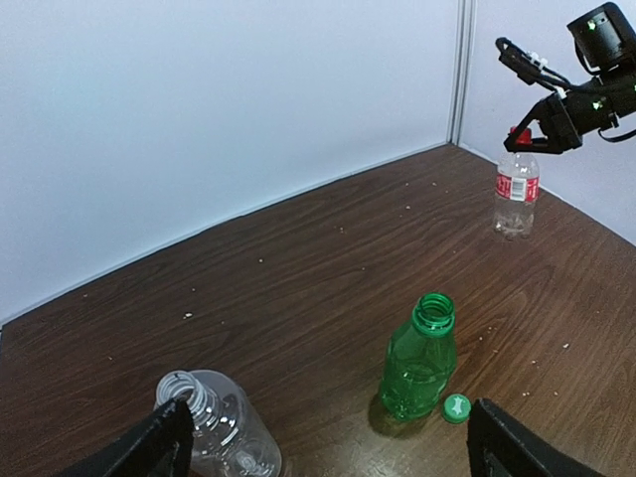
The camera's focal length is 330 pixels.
- Suppose the image is cut down the middle and the two halves trade places. Would the red cap at (x=527, y=136) then sit in the right-hand half?
- no
- If every pixel's y were replaced by height minus y, which side would the green cap at (x=455, y=404) land on, right or left?
- right
- If each object's y is its pixel distance from the top edge of the image, which is nearer zero, the red cap at (x=527, y=136) or the green bottle at (x=420, y=365)?
- the red cap
- If this photo were flipped horizontally, left to right, would the red cap at (x=527, y=136) be on the right or left side of the green bottle at (x=420, y=365)?
- left
- Suppose a toy car drives from the green cap at (x=455, y=404) straight to the photo's left side. Does it have to cross the middle of the photo?
- yes
- A robot must reject the incorrect claim about distance to the camera. Which does it reject: the red cap at (x=527, y=136) is nearer or the green bottle at (x=420, y=365) is nearer?
- the red cap is nearer
